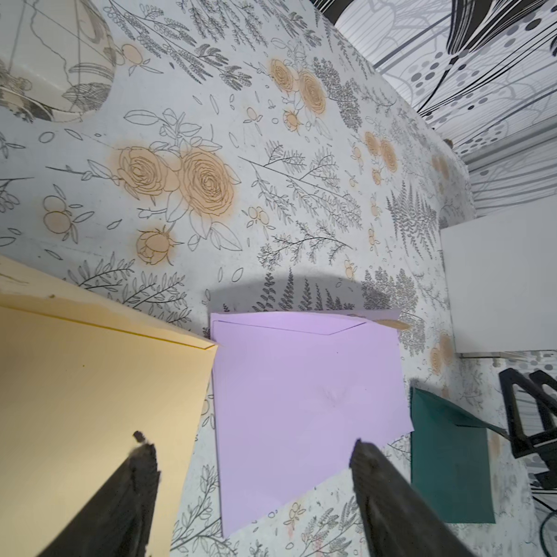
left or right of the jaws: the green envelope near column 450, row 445 The green envelope near column 450, row 445? right.
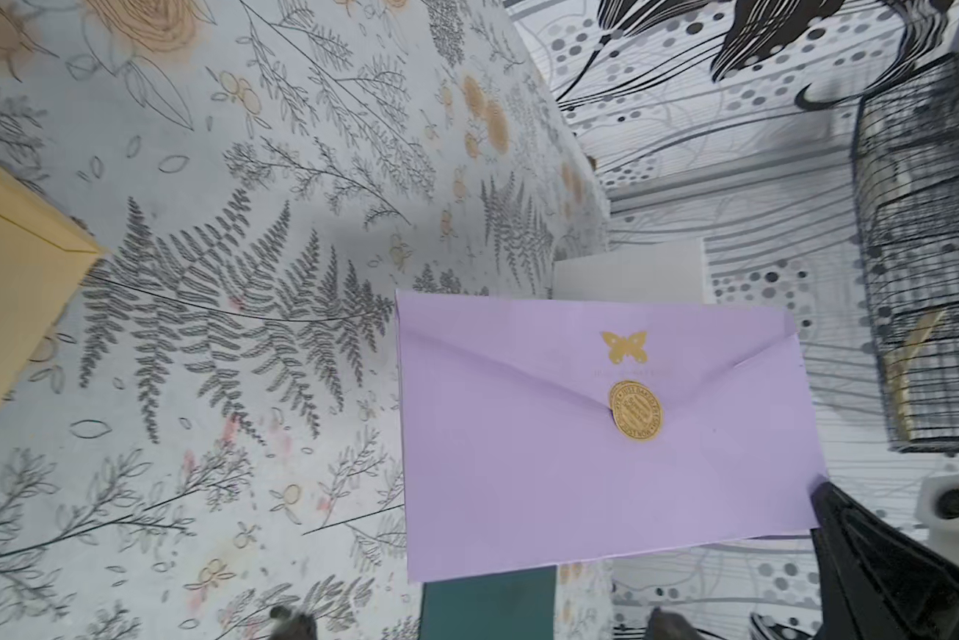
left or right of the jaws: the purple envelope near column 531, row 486 The purple envelope near column 531, row 486? right.
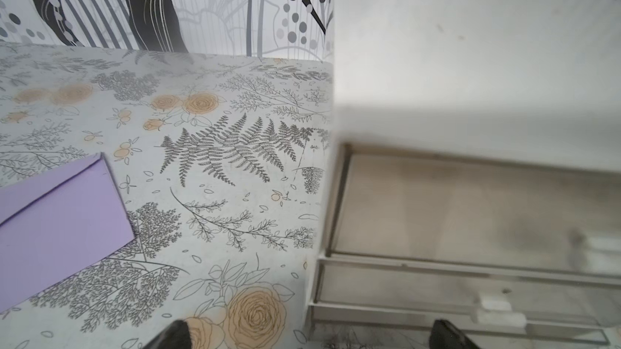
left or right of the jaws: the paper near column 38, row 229 The paper near column 38, row 229? left.
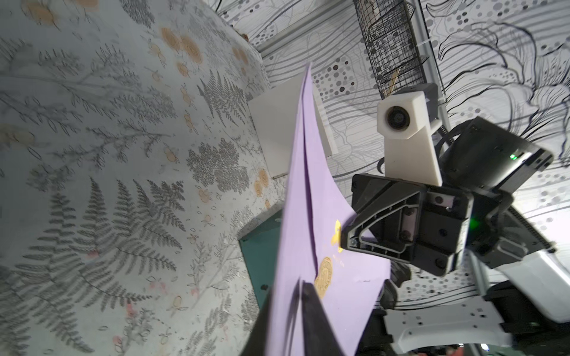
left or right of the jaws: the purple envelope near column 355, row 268 The purple envelope near column 355, row 268? right.
